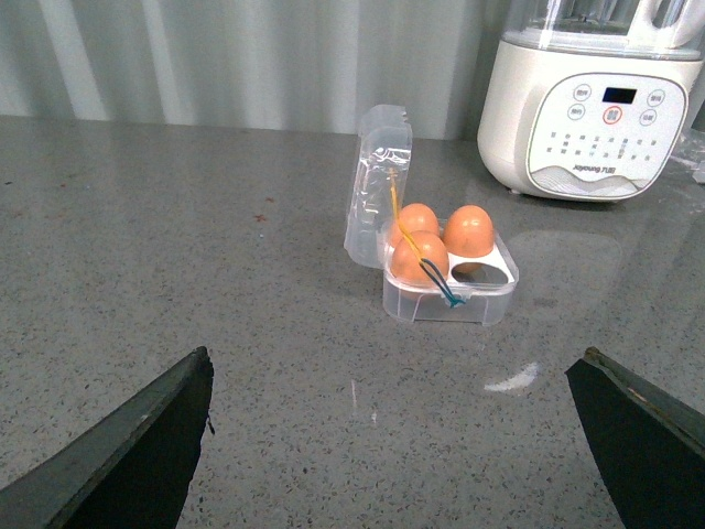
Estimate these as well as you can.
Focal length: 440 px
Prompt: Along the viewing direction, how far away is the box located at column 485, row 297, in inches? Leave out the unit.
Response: 12.4

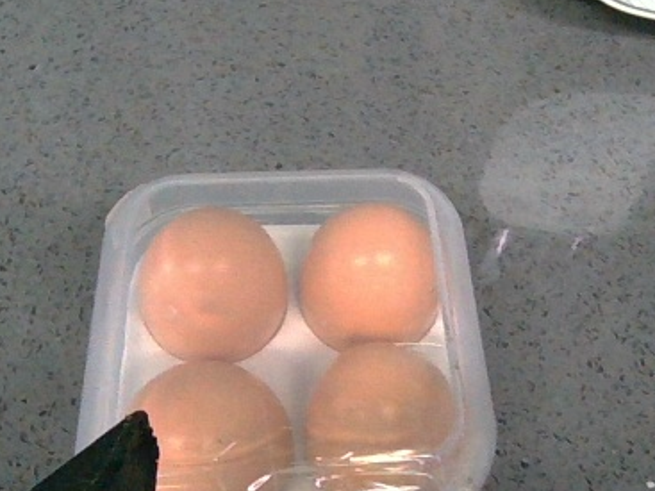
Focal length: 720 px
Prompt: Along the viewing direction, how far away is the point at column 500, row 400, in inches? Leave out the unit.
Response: 9.1

